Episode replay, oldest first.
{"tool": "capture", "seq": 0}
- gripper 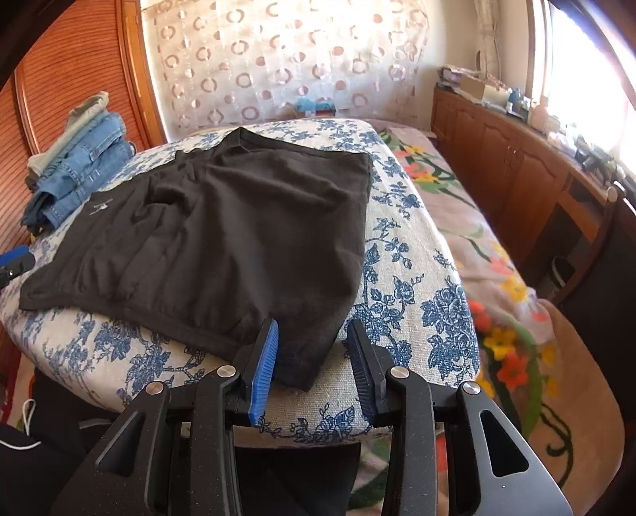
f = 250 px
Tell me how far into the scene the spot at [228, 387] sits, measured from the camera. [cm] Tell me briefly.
Maybe 6.9 cm.

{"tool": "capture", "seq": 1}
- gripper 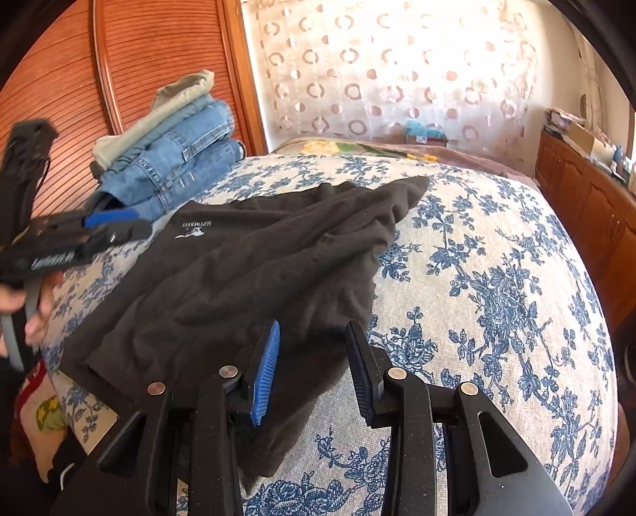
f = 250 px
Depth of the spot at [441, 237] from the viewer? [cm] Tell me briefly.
19.4 cm.

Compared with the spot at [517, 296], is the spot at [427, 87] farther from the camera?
Yep

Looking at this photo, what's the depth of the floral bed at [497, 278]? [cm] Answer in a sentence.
It's roughly 15.2 cm from the lens.

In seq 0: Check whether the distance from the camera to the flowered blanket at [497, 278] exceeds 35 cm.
Yep

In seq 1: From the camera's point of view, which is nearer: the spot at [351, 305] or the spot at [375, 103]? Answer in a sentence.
The spot at [351, 305] is closer to the camera.

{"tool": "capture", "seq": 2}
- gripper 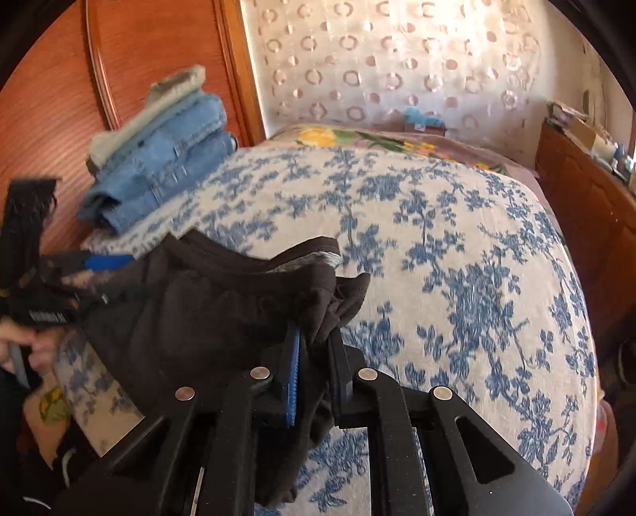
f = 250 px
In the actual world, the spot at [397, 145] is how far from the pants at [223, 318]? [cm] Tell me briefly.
Looks like 116.6 cm.

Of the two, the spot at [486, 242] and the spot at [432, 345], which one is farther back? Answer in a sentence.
The spot at [486, 242] is the more distant one.

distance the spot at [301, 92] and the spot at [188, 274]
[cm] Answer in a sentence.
They're about 215.7 cm apart.

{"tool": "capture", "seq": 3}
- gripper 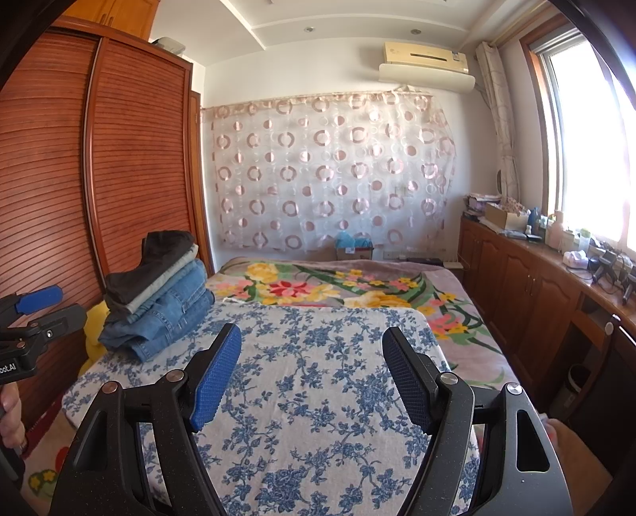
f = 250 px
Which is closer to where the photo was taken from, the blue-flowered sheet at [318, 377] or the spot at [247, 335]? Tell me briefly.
The blue-flowered sheet at [318, 377], by the look of it.

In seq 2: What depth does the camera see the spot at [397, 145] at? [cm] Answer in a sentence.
It's about 102.7 cm away.

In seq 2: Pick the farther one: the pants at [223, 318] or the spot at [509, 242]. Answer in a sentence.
I'd go with the spot at [509, 242].

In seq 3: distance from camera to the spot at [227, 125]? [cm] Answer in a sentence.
The camera is 200.2 cm from the spot at [227, 125].

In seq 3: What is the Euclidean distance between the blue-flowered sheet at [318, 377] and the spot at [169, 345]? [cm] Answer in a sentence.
My estimate is 31.5 cm.

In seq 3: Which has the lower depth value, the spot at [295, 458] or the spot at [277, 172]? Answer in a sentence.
It looks like the spot at [295, 458] is nearer.

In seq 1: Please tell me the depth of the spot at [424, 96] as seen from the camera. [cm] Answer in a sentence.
The spot at [424, 96] sits about 138.5 cm away.

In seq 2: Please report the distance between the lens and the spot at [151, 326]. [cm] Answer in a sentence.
It's roughly 14.2 cm from the lens.

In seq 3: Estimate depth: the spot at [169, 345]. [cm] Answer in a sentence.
The depth is 42.9 cm.

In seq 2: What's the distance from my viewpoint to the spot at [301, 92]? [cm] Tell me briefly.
Looks like 174.1 cm.

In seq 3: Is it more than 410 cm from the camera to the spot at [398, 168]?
Nope

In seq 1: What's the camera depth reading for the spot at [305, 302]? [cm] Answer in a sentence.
Its depth is about 13.9 cm.

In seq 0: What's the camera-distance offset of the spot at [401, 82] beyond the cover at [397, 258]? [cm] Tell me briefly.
132.2 cm more distance.

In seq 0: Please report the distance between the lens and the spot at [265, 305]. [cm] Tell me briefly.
Estimated at 13.3 cm.

